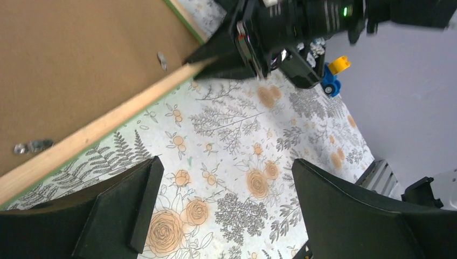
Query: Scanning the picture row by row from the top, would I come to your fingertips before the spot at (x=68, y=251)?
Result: Yes.
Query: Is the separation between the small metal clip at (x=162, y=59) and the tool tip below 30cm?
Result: Yes.
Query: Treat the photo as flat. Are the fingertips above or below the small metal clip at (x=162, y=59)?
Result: Below.
